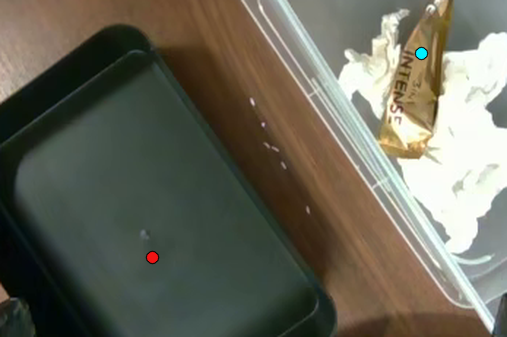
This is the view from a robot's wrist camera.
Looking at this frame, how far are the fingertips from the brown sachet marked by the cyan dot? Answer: 282 mm.
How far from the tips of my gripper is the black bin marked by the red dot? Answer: 291 mm.
